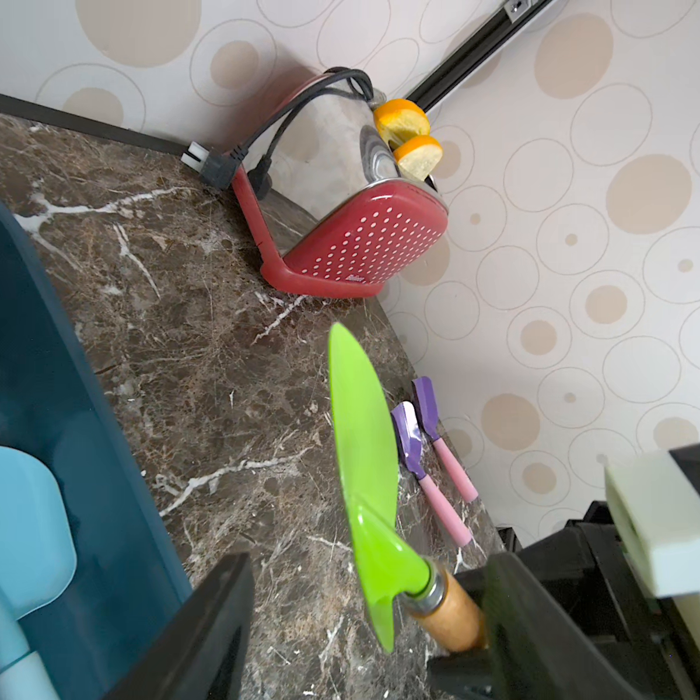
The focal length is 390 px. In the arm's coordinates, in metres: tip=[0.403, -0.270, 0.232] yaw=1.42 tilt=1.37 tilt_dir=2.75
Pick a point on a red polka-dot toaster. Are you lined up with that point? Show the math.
Red polka-dot toaster: at (342, 222)
Where the gripper would land if lowered vertically: (51, 669)
Offset right in the picture ≈ 0.061 m
Offset up in the picture ≈ 0.356 m
Picture right, in the arm's axes = (cos(yaw), sin(yaw)) = (cos(1.42), sin(1.42)) = (0.150, 0.989)
Picture up, in the arm's axes = (-sin(yaw), cos(yaw)) = (-0.989, 0.150)
Move = offset right × picture right + offset up × picture up = 0.061 × (0.150, 0.989) + 0.356 × (-0.989, 0.150) = (-0.343, 0.114) m
New position = tip + move = (0.403, -0.270) + (-0.343, 0.114) = (0.060, -0.156) m
Length of the move = √((-0.343)² + 0.114²) = 0.361 m
Lined up (within 0.02 m)? 0.361 ≥ 0.02, so no
